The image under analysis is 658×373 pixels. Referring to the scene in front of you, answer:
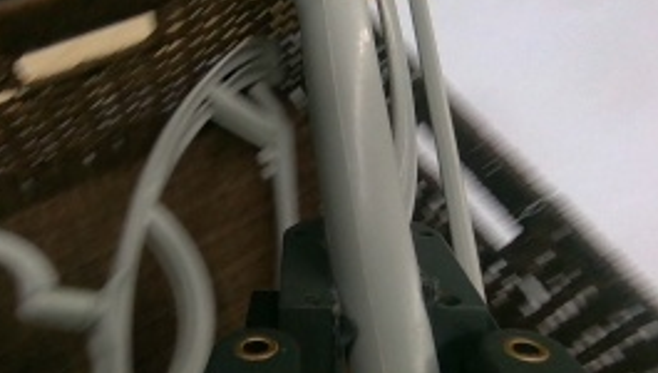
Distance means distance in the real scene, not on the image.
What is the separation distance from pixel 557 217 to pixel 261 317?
0.634ft

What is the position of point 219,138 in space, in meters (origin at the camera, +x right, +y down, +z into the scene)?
(-0.077, -0.033, 0.380)

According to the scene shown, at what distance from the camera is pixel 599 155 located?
427 millimetres

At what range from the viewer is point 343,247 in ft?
0.278

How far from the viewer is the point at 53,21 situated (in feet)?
0.946

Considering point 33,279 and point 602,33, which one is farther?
point 602,33

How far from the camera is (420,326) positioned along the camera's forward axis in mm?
79

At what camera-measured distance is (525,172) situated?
25.2cm

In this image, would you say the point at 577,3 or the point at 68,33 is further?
the point at 577,3

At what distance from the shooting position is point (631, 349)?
0.233 m

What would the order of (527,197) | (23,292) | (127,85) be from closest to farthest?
(23,292) → (527,197) → (127,85)

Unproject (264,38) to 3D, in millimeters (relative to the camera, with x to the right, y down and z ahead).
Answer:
(-46, -103, 387)

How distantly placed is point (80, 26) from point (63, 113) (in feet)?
0.199

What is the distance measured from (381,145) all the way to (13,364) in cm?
28.0

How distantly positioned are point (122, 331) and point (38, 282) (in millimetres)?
49

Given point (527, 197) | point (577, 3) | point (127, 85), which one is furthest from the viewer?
point (577, 3)

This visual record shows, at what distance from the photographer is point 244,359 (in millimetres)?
69

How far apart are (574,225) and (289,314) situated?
0.194 m

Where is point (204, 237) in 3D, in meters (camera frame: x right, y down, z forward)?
(-0.078, 0.032, 0.337)

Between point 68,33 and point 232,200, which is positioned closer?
point 68,33

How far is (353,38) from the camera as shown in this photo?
0.097 metres

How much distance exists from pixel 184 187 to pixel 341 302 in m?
0.289

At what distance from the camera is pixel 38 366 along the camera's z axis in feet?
0.919
